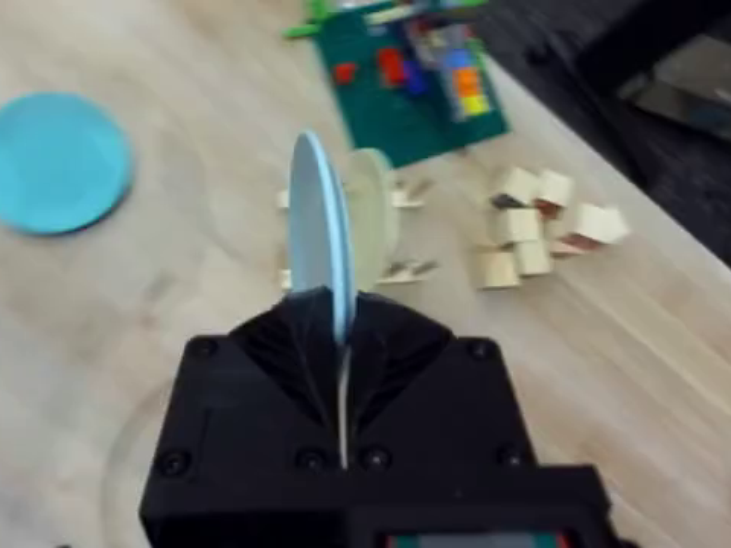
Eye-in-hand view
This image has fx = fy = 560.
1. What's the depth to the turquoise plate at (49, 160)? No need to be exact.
About 43 centimeters.
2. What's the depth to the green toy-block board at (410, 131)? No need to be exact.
About 52 centimeters.
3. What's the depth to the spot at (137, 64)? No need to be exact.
About 46 centimeters.
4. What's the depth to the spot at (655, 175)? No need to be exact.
About 173 centimeters.
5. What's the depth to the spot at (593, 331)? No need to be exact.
About 55 centimeters.
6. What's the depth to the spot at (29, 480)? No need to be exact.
About 40 centimeters.
